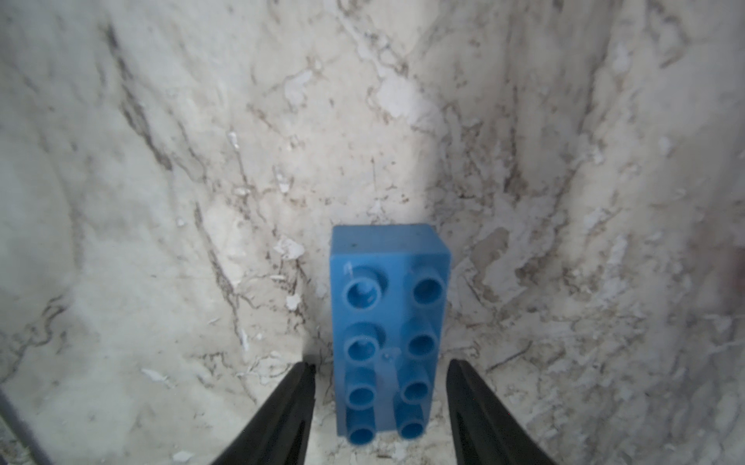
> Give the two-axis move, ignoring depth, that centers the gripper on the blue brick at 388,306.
Right 0.00 meters; up 0.04 meters.
